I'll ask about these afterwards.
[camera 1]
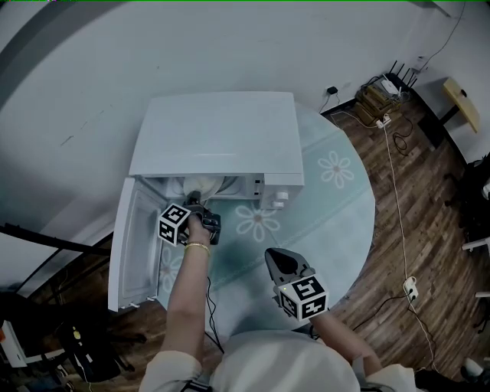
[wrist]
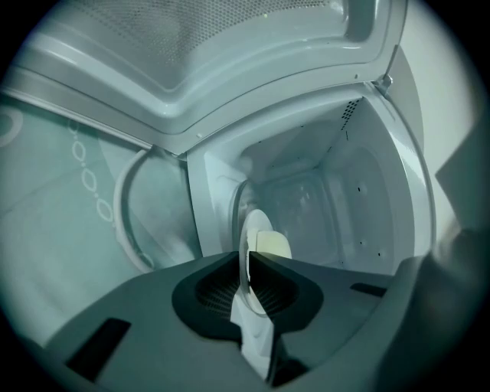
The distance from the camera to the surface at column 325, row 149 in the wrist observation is 174 mm.
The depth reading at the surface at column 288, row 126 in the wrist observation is 103 mm.
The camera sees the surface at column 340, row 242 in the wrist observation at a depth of 237 mm.
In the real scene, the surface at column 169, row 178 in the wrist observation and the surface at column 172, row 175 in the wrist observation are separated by 5 mm, point to point.
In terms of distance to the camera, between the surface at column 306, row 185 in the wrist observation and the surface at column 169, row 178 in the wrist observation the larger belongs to the surface at column 306, row 185 in the wrist observation.
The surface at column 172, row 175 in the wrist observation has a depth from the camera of 127 mm.
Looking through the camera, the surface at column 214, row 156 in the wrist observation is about 128 mm away.
